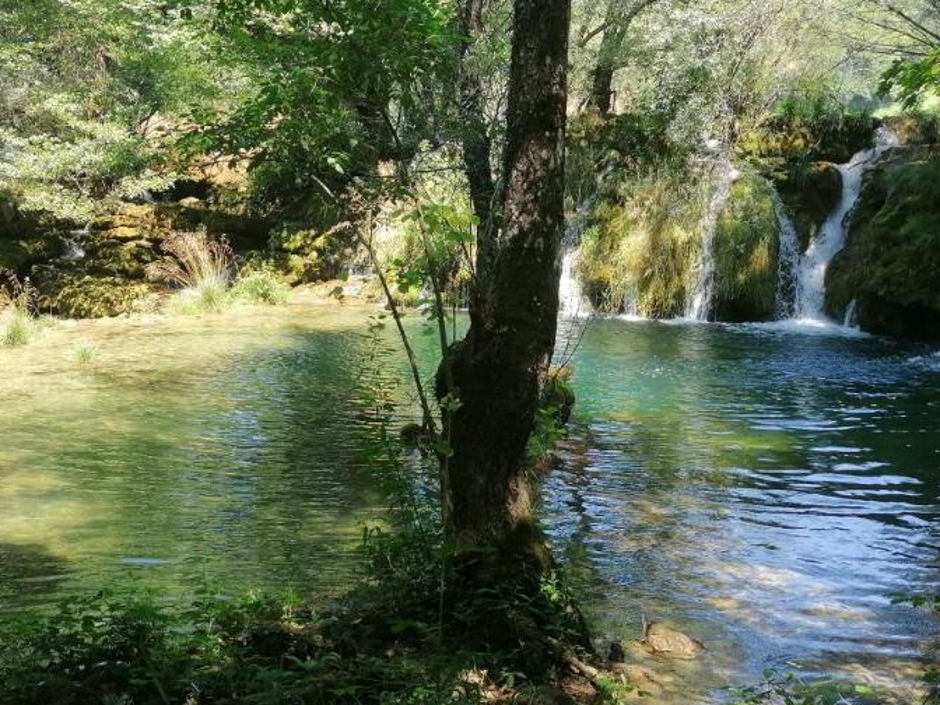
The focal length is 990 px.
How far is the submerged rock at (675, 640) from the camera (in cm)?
516.4
